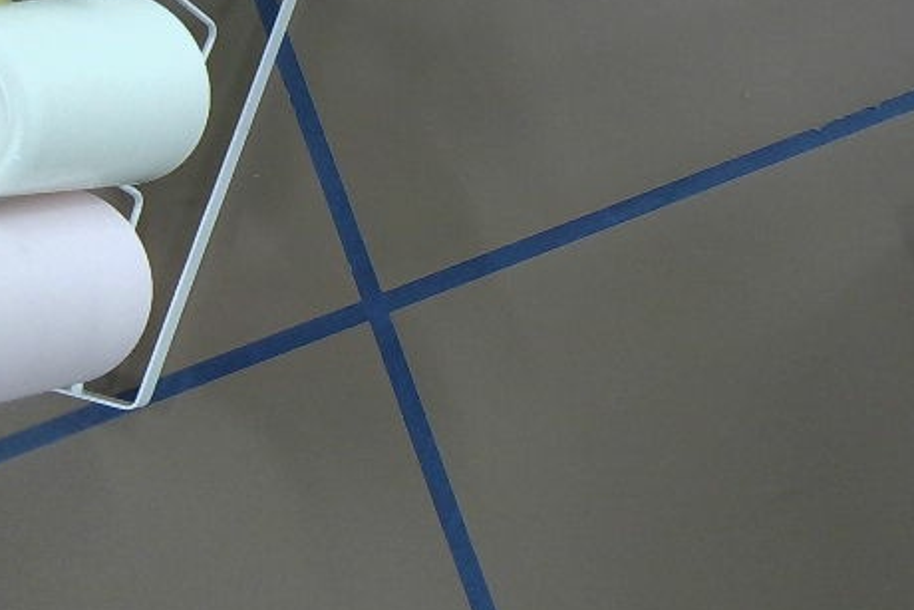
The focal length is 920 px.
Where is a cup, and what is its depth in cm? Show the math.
Location: (48, 275)
Edge pixels: (34, 196), (52, 388)
Span in the image = √((52 − 34)² + (388 − 196)²) = 193 px
True span ≈ 6.6 cm
Depth = focal length × true span ÷ span in the image = 920 × 6.6 ÷ 193 = 31.5 cm
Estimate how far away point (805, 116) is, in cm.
46.6
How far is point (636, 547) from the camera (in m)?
0.43
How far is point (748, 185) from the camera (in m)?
0.46
